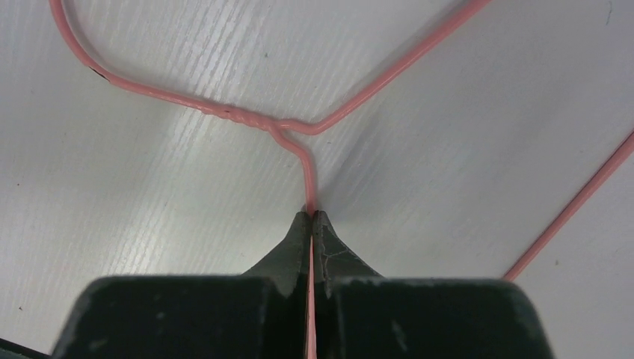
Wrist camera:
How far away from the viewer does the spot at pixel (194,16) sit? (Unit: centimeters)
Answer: 11.8 cm
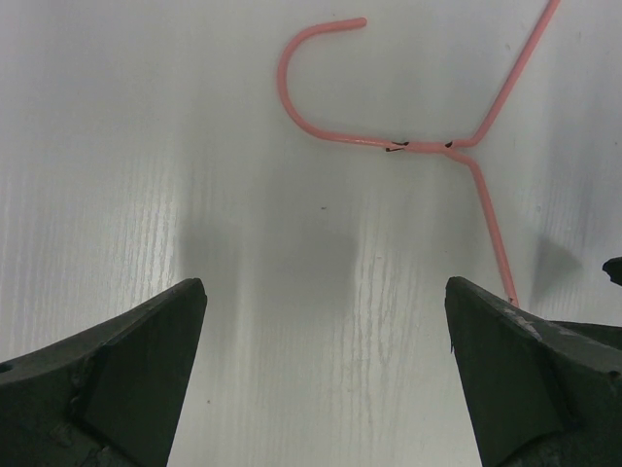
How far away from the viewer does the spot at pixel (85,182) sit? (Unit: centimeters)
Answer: 18.7 cm
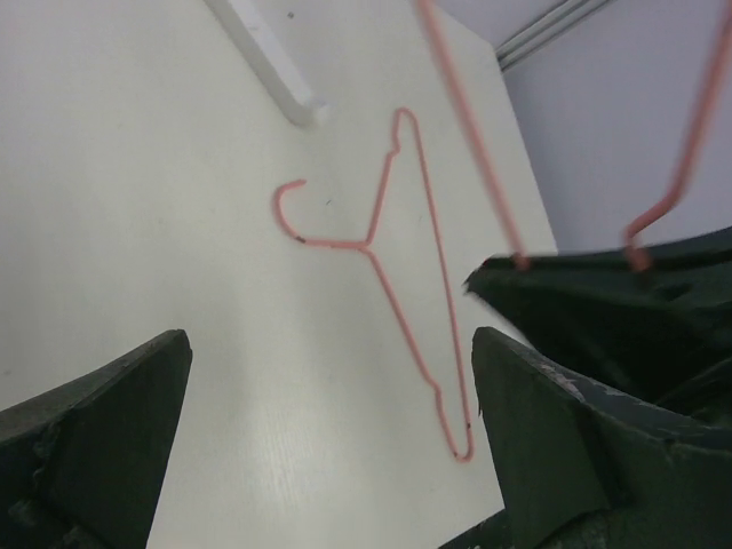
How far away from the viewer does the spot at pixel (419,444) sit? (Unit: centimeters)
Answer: 43.5 cm
